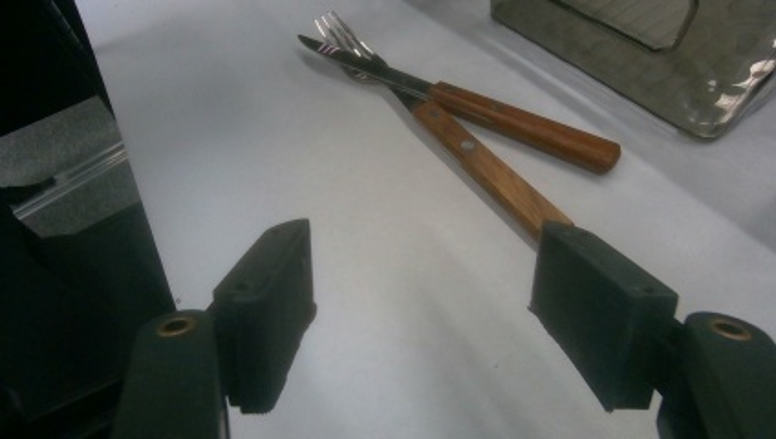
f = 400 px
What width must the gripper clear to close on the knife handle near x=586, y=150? Probably around 0.6 inches.
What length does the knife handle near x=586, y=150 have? I'd put the knife handle near x=586, y=150 at 3.8 inches.
